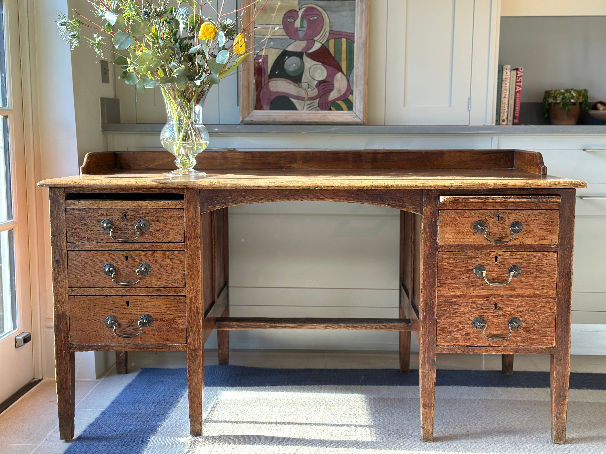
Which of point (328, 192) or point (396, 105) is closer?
point (328, 192)

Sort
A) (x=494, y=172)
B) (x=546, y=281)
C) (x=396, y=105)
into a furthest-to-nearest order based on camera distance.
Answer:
1. (x=396, y=105)
2. (x=494, y=172)
3. (x=546, y=281)

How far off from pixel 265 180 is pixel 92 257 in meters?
0.58

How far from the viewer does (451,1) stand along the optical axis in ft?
7.47

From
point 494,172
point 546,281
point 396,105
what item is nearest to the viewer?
point 546,281

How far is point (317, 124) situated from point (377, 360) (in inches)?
42.0

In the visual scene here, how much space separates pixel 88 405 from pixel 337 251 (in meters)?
1.16

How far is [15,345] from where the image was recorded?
2072 millimetres

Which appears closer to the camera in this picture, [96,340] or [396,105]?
[96,340]

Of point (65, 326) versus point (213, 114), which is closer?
point (65, 326)

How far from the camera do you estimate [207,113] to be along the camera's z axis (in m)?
2.38

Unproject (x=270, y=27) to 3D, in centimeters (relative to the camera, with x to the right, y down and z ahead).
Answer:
(-14, -83, 228)

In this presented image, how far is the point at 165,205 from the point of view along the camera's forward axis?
1.64 m

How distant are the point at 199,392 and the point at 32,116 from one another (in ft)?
4.03

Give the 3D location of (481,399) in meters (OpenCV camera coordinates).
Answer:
(0.67, 0.65, 2.04)

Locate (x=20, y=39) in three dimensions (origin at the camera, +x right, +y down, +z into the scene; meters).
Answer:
(-1.05, -0.69, 2.02)

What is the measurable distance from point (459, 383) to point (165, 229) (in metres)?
1.33

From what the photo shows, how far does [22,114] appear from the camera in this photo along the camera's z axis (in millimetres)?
2053

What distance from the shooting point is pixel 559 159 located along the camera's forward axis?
228 centimetres

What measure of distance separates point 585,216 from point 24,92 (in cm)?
231

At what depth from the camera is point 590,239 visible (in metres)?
2.34

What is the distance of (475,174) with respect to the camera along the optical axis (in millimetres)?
1874

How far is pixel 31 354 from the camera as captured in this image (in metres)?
2.18
